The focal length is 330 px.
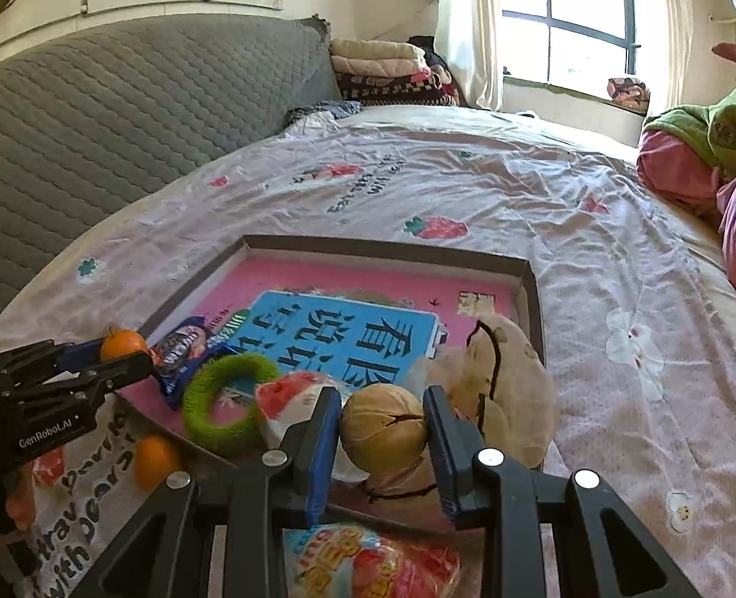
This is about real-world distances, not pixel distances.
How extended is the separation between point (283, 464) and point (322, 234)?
342 millimetres

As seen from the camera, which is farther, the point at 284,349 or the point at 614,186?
the point at 614,186

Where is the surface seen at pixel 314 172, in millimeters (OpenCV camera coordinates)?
(-99, -231, 559)

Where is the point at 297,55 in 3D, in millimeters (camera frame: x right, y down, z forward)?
(-339, -1132, 1173)

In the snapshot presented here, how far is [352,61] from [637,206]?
65.67 inches

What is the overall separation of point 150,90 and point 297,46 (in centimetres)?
86.9

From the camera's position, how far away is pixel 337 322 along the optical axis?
0.258m

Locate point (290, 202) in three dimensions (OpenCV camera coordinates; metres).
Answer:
(-0.117, -0.145, 0.466)

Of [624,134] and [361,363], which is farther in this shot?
[624,134]

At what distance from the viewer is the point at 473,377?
0.145m

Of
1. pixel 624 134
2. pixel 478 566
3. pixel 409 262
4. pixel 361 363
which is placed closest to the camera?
pixel 478 566

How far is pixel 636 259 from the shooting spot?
29.6 cm

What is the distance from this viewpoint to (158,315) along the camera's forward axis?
25.2cm

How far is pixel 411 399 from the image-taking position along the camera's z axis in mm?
107

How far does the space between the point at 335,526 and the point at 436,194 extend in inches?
17.36

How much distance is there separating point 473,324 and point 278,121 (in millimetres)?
1246

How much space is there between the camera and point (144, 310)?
0.957 ft

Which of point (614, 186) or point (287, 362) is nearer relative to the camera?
point (287, 362)

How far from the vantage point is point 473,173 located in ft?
1.712

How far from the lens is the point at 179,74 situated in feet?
2.223

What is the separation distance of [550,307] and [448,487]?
235 millimetres

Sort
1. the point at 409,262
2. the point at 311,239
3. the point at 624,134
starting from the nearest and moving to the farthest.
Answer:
the point at 409,262 < the point at 311,239 < the point at 624,134

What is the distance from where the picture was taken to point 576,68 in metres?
2.049
